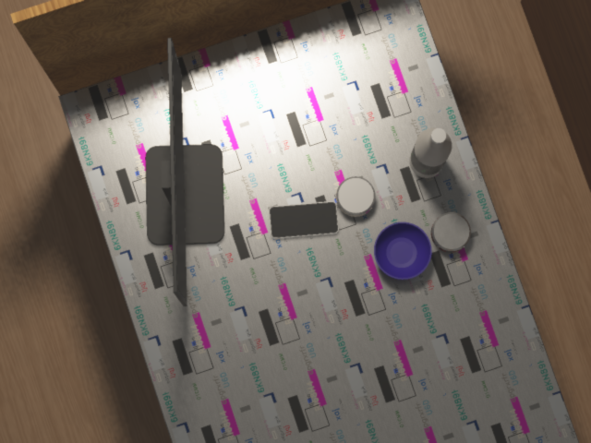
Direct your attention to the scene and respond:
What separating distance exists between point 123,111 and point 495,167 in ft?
3.636

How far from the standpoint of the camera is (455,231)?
11.862 feet

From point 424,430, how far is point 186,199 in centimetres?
71.7

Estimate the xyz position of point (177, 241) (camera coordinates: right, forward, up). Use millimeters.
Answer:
(-231, 3284, -39)

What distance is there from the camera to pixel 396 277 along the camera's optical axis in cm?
359.3

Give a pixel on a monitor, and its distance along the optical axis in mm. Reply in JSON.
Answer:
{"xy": [187, 187], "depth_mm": 3652}

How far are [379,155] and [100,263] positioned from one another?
95.7 cm

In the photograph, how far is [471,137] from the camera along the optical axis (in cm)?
433.7

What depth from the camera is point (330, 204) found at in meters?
3.650

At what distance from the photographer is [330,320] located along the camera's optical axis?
362.3cm

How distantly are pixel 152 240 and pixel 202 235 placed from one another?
0.357 feet

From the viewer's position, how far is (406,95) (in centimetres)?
369.2

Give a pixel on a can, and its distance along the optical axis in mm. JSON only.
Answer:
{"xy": [451, 232], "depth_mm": 3615}

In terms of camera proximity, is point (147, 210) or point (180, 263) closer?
point (180, 263)

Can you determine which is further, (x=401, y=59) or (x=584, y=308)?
(x=584, y=308)

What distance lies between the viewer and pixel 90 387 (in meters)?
4.247

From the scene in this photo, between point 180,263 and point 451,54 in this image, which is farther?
point 451,54

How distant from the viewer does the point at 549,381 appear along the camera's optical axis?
360.7 cm

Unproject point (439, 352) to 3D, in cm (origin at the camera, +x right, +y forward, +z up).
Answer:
(31.1, 361.5, -28.3)
